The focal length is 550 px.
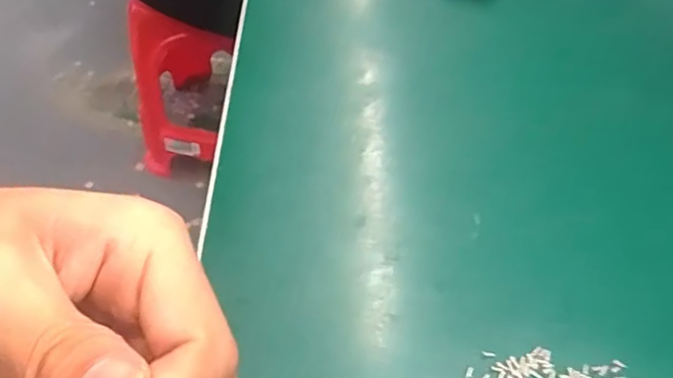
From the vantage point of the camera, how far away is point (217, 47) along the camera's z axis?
91.5 centimetres

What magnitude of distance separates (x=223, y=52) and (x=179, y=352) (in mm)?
848

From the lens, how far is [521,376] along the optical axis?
0.629ft

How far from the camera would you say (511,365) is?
7.63 inches

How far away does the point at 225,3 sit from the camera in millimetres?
704

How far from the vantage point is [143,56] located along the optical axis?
38.09 inches

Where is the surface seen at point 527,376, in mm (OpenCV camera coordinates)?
(67, 66, 192)

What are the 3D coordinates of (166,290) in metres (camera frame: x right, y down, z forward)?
(-0.042, 0.025, 0.136)

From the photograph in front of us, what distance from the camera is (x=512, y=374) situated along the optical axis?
0.629 ft

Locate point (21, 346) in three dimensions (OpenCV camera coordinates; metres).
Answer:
(-0.070, 0.035, 0.123)

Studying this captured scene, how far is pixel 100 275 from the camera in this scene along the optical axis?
0.140 m

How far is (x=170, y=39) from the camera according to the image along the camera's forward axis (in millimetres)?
928

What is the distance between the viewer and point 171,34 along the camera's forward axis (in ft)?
3.031
